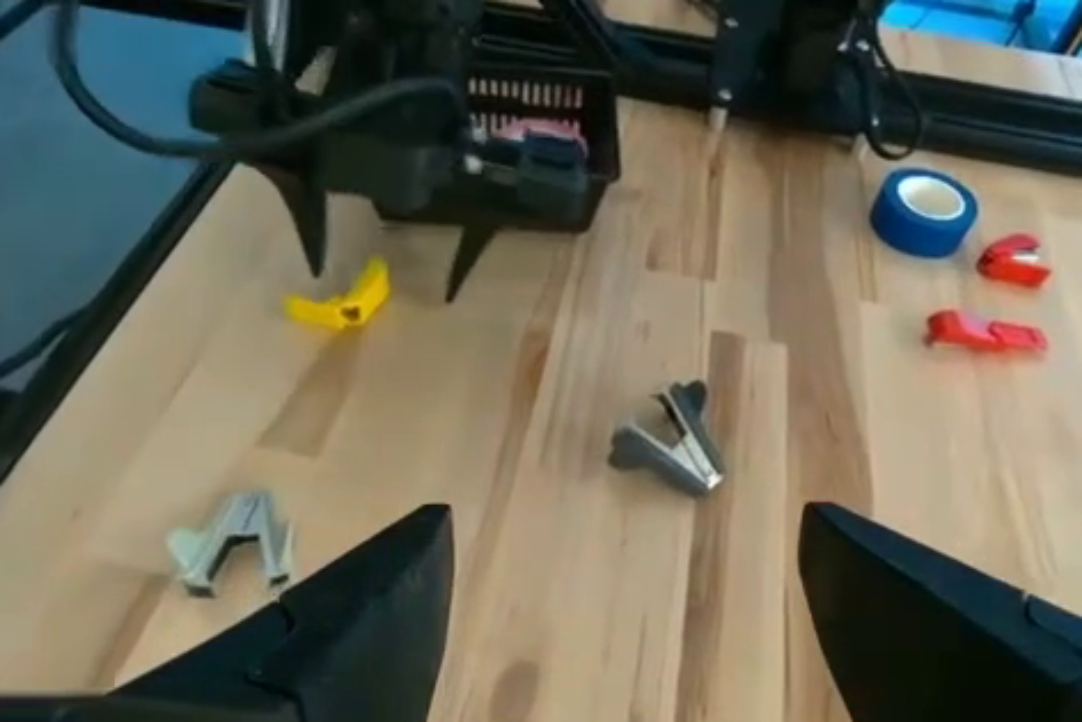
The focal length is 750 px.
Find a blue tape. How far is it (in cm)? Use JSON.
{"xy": [924, 212], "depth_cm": 47.1}
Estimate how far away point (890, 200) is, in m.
0.481
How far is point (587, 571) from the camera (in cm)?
33.8
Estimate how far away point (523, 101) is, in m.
0.497
